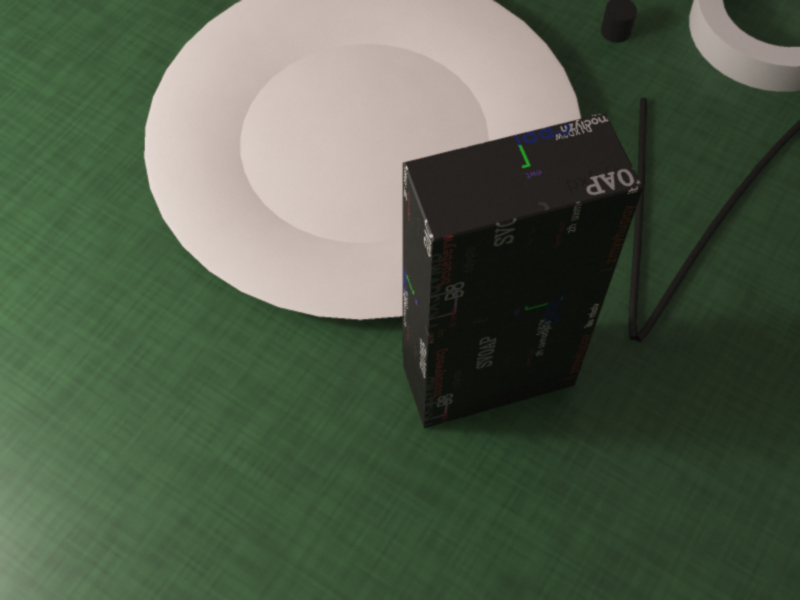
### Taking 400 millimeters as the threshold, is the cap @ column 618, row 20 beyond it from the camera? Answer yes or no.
Yes

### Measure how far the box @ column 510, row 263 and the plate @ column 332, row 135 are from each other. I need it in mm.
Around 255 millimeters.

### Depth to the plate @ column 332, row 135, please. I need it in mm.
Approximately 655 millimeters.

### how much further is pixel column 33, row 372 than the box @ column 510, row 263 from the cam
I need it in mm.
By about 148 millimeters.

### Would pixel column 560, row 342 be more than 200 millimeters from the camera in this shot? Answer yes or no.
Yes

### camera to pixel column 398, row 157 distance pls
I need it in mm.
Estimated at 646 millimeters.

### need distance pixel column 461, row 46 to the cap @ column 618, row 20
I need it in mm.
Around 103 millimeters.

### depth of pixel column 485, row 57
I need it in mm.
677 millimeters, roughly.

